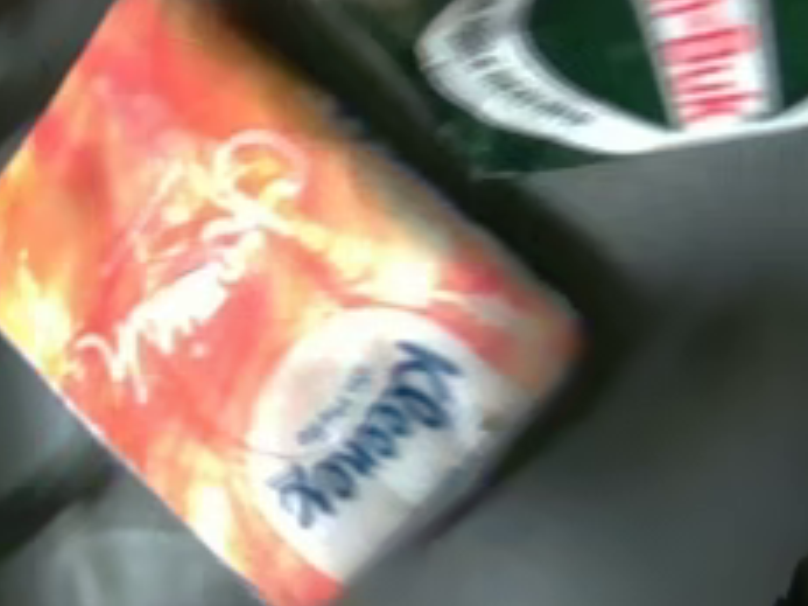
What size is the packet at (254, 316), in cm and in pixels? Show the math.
Real span ≈ 7.2 cm
Edge pixels: (36, 130), (462, 493)
Span in pixels = √((462 − 36)² + (493 − 130)²) = 560 px
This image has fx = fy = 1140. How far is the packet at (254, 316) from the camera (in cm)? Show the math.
Depth = focal length × real span / span in pixels = 1140 × 7.2 / 560 = 14.7 cm
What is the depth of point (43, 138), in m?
0.15
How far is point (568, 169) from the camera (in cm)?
14.6
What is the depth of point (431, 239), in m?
0.14
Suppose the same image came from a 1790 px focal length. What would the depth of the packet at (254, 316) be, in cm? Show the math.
Depth = focal length × real span / span in pixels = 1790 × 7.2 / 560 = 23.0 cm
